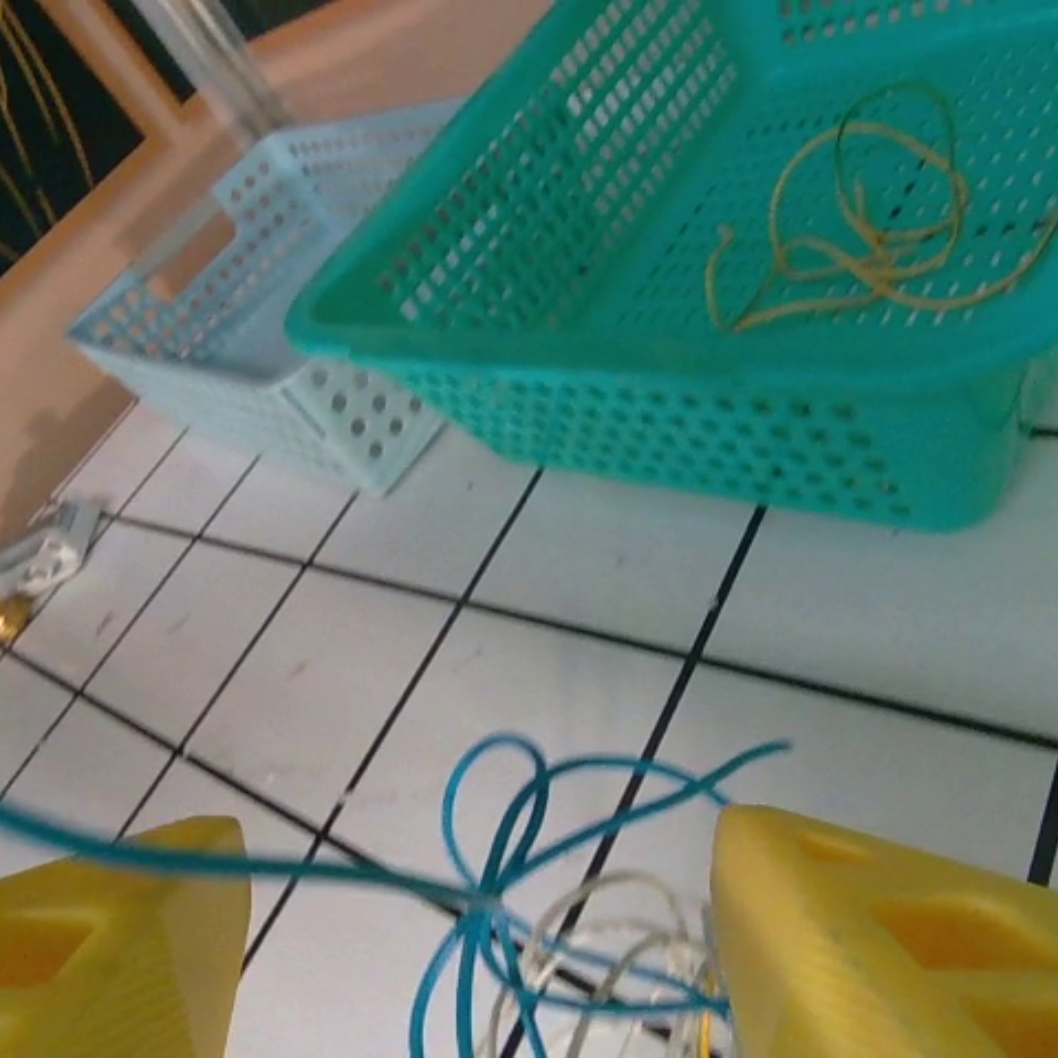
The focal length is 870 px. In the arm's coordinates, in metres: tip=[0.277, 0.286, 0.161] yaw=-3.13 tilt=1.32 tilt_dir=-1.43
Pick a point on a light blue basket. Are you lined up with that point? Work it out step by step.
Light blue basket: pixel (228, 386)
Spot straight below the gripper: (475, 859)
Offset right in the picture ≈ -0.152 m
Offset up in the picture ≈ 0.290 m
Picture right, in the arm's axes = (cos(yaw), sin(yaw)) = (cos(-3.13), sin(-3.13)) = (-1.000, -0.012)
Picture up, in the arm's axes = (-sin(yaw), cos(yaw)) = (0.012, -1.000)
Move = offset right × picture right + offset up × picture up = -0.152 × (-1.000, -0.012) + 0.290 × (0.012, -1.000) = (0.155, -0.288) m
Target = tip + move = (0.277, 0.286) + (0.155, -0.288) = (0.432, -0.002) m
Distance to move = √(0.155² + (-0.288)²) = 0.327 m
Lined up (within 0.02 m)? 0.327 ≥ 0.02, so no
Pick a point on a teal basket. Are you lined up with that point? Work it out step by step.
Teal basket: pixel (527, 276)
Spot straight below the gripper: (475, 859)
Offset right in the picture ≈ -0.015 m (as if seen from straight overhead; perspective puts the point's pixel right of the landing spot)
Offset up in the picture ≈ 0.315 m
Picture right, in the arm's axes = (cos(yaw), sin(yaw)) = (cos(-3.13), sin(-3.13)) = (-1.000, -0.012)
Picture up, in the arm's axes = (-sin(yaw), cos(yaw)) = (0.012, -1.000)
Move = offset right × picture right + offset up × picture up = -0.015 × (-1.000, -0.012) + 0.315 × (0.012, -1.000) = (0.019, -0.315) m
Target = tip + move = (0.277, 0.286) + (0.019, -0.315) = (0.296, -0.029) m
Distance to move = √(0.019² + (-0.315)²) = 0.316 m
Lined up (within 0.02 m)? 0.316 ≥ 0.02, so no
